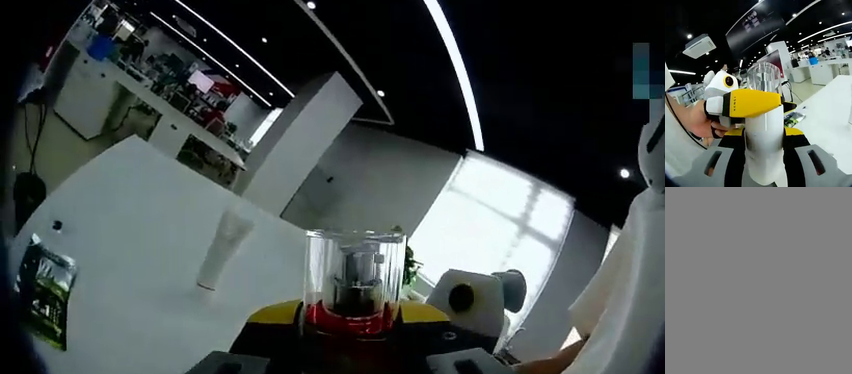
distance from camera to the white pump bottle near (x=763, y=148) (cm)? Round it. 7
Of the green sachet near (x=793, y=118) and pixel (x=750, y=161), which lies nearer to the camera? pixel (x=750, y=161)
Depth difference? pixel (x=784, y=55) vs. pixel (x=821, y=95). Measure in cm. Round it. 365
Range to pixel (x=808, y=108) (cm)? Round it. 44
Need depth of pixel (x=828, y=59) from the camera. Measure in cm. Round it. 260
Find the depth of pixel (x=695, y=83). Measure in cm. Round it. 434
